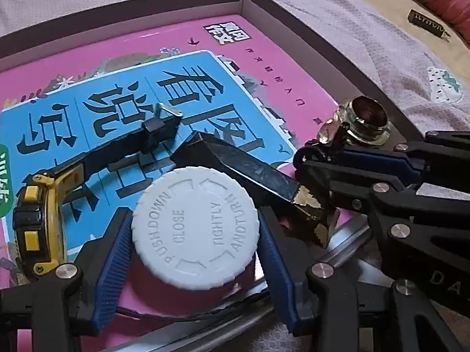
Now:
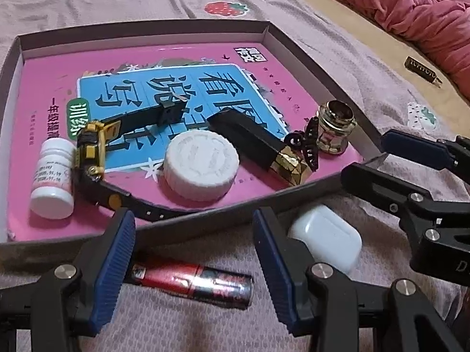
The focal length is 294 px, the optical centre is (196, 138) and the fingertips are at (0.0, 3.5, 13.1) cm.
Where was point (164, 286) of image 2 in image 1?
out of view
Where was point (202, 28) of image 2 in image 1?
[159, 8]
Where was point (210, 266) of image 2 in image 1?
out of view
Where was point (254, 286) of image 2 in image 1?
out of view
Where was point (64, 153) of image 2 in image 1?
out of view
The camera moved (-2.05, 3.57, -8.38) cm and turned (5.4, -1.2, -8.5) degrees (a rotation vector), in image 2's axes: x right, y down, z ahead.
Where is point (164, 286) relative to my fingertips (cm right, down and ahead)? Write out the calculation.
Same point in image 1: out of view, so can't triangulate
Depth by eye ≈ 15.7 cm
Right of the camera ≈ -1.9 cm
Down from the camera ≈ 8.7 cm
From the fingertips = (right, down, depth) − fingertips = (-1.9, 8.7, 15.7) − (0.0, 3.5, 13.1) = (-1.9, 5.2, 2.6) cm
Is that point where the fingertips would close? no
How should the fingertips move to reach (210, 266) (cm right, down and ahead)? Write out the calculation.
Same point in image 1: out of view, so can't triangulate
Depth by eye ≈ 17.6 cm
Right of the camera ≈ 0.9 cm
Down from the camera ≈ 8.2 cm
From the fingertips = (right, down, depth) − fingertips = (0.9, 8.2, 17.6) − (0.0, 3.5, 13.1) = (0.9, 4.7, 4.5) cm
Is that point where the fingertips would close? no
